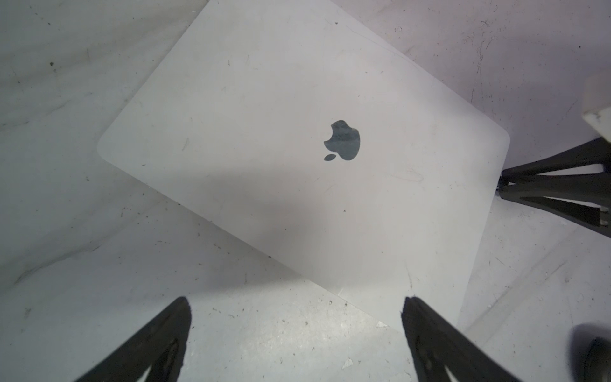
The off-center distance of the laptop seen at (264, 99) from the gripper centerline is 30 millimeters to the left.
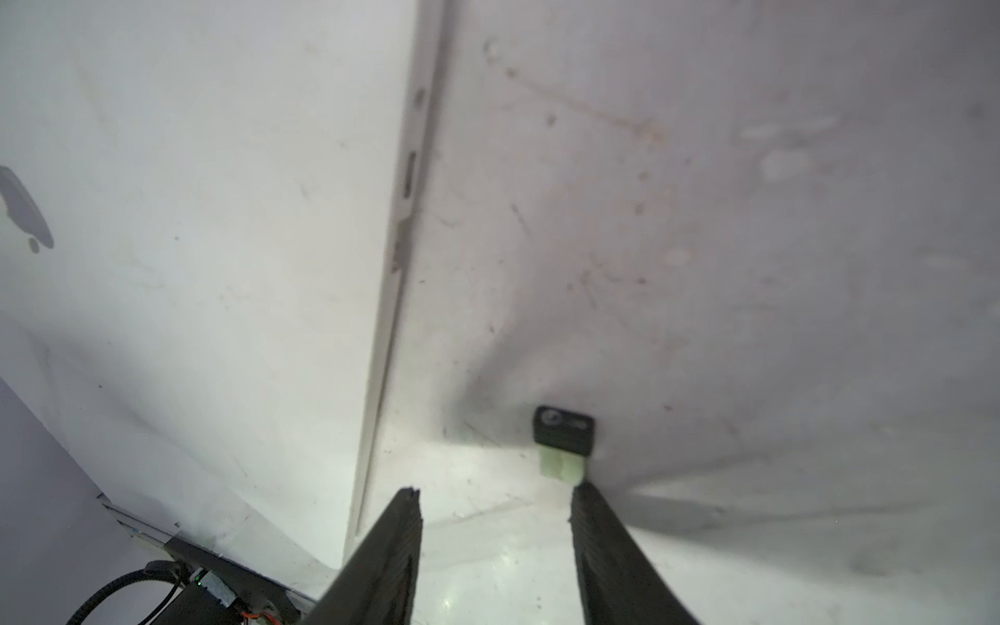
The off-center distance of the wireless mouse receiver seen at (564, 440) from the gripper centerline is 17 millimeters to the right.
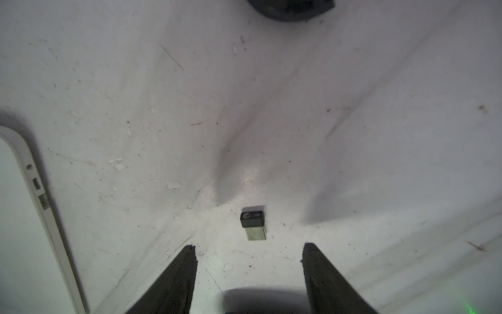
The off-center distance of the wireless mouse receiver seen at (252, 225) from the gripper centerline is 2 millimeters to the right.
